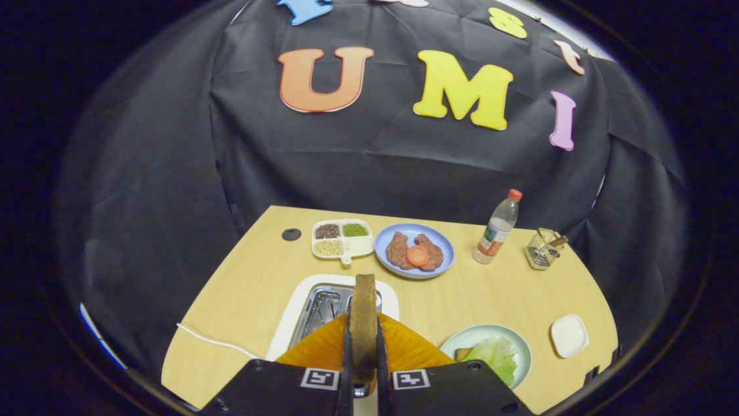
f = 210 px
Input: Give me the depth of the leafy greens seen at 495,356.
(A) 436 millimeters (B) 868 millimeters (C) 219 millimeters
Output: C
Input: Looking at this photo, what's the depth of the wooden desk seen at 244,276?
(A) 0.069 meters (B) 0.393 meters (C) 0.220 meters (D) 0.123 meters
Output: B
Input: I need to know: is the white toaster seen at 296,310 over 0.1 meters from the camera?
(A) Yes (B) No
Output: A
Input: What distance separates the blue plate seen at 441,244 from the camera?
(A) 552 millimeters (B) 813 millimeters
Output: A
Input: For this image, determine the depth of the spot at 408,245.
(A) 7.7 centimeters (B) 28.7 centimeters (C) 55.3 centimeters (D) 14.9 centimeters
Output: C
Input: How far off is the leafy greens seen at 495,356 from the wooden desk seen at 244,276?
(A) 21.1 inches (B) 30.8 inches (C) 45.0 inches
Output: A
